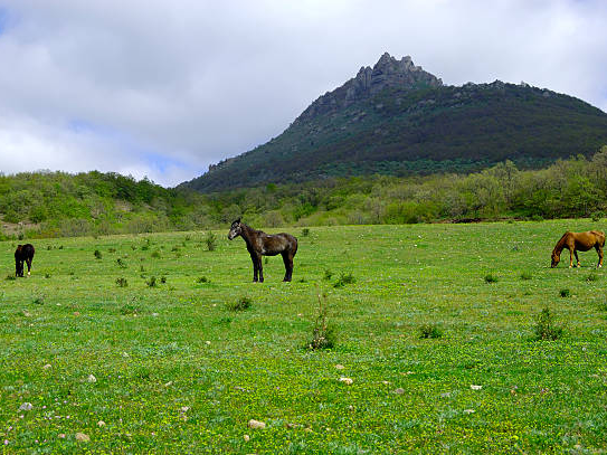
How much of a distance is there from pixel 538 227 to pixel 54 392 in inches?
1641

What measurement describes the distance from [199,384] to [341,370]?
255cm

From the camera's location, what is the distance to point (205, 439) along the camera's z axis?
4971 millimetres

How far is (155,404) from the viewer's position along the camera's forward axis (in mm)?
6121

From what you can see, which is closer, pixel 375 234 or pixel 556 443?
pixel 556 443

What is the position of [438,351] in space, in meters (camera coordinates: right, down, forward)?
(2.85, 2.62, 8.45)

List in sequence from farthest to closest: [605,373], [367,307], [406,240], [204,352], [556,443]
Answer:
[406,240], [367,307], [204,352], [605,373], [556,443]

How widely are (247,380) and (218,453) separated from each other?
233 cm

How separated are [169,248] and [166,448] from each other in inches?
1517

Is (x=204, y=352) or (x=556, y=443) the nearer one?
(x=556, y=443)

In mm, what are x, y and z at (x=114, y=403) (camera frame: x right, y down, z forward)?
(-2873, 2674, 6213)

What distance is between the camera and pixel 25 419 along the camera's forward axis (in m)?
5.62

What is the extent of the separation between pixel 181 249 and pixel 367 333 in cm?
3275

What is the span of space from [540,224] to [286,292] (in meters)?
35.7

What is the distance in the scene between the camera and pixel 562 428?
16.0 ft

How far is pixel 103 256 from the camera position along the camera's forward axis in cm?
3787

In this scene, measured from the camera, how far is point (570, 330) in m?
9.39

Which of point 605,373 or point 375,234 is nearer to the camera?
point 605,373

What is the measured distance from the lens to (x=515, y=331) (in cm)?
962

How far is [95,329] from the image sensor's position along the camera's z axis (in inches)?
446

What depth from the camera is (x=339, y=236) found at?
4380cm

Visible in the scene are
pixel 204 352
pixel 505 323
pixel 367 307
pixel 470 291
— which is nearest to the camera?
pixel 204 352

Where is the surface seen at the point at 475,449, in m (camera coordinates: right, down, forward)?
(1.94, 2.51, 4.52)
